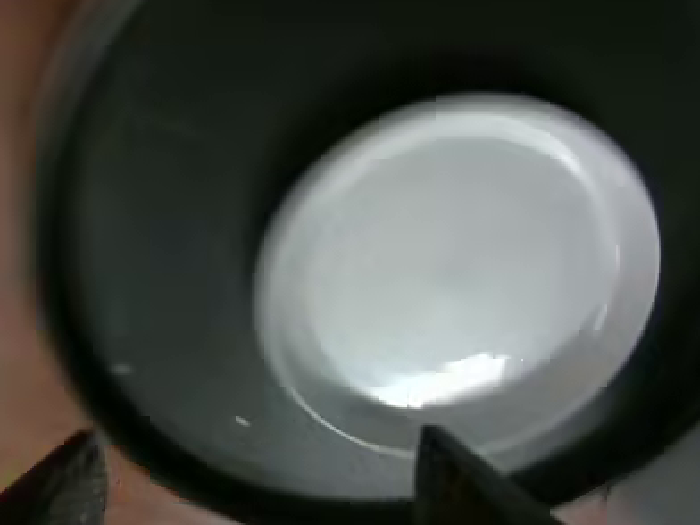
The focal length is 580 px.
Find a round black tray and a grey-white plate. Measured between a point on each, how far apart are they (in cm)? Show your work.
Round black tray: pixel (156, 288), depth ≈ 28.5 cm
Grey-white plate: pixel (461, 252), depth ≈ 27.1 cm
Gap across the image ≈ 14.6 cm
Depth gap = 28.5 − 27.1 = 1.4 cm
Total distance = √(gap across the image² + depth gap²) = √(14.6² + 1.4²) = 14.7 cm
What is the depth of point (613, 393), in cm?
31.0
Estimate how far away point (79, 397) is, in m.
0.293
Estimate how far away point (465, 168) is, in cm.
25.6
